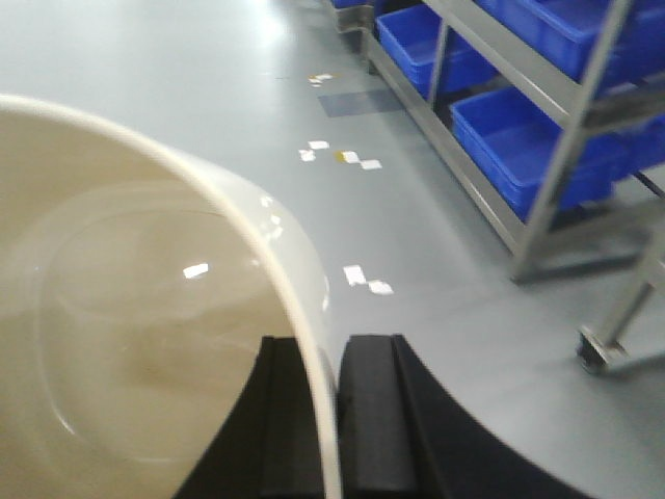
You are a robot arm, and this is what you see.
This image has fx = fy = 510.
[INFO] front-most of the white bin at (136, 313), the castor at (594, 350): white bin
[INFO] larger camera distance the point at (149, 215) or the point at (368, 435): point at (149, 215)
[INFO] camera range to the point at (20, 435) (millimetres): 172
[INFO] the castor at (594, 350) to the white bin at (136, 313) dist (millimetres): 1315
[INFO] more distant: the point at (270, 312) or the point at (336, 211): point at (336, 211)
